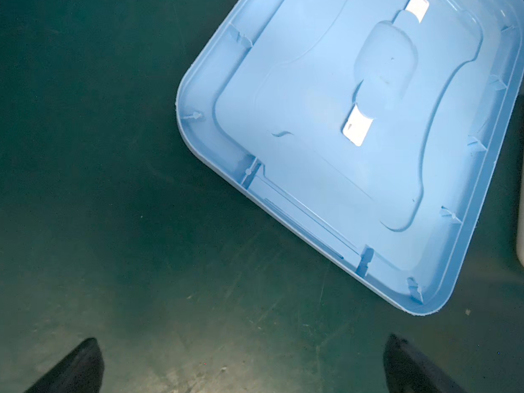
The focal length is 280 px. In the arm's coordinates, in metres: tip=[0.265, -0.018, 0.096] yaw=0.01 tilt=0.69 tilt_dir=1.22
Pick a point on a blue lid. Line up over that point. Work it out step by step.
Blue lid: at (346, 97)
Going straight down, the gripper lands at: (198, 297)
Gap right in the image ~ 0.111 m
Gap up in the image ~ 0.132 m
Image right, in the arm's axes = (cos(yaw), sin(yaw)) = (cos(0.01), sin(0.01)) = (1.000, 0.010)
Image up, in the arm's axes = (-sin(yaw), cos(yaw)) = (-0.010, 1.000)
Move = gap right * image right + gap up * image up = 0.111 * (1.000, 0.010) + 0.132 * (-0.010, 1.000) = (0.110, 0.133) m
Goal = tip + move = (0.265, -0.018) + (0.110, 0.133) = (0.375, 0.115) m
Distance to move = sqrt(0.110**2 + 0.133**2) = 0.173 m
Already lined up (within 0.02 m)? 0.173 >= 0.02, so no
